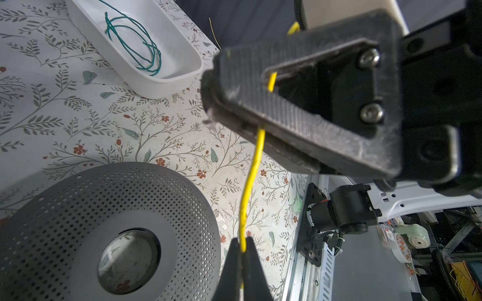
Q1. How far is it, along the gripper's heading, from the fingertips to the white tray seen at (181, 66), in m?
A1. 0.394 meters

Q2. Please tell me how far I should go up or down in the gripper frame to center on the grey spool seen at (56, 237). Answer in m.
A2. 0.043 meters down

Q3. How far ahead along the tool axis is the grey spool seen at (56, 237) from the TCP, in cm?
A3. 4.1 centimeters

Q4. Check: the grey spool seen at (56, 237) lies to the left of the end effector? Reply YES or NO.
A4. YES

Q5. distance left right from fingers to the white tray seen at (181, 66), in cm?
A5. 14.0 centimeters to the left

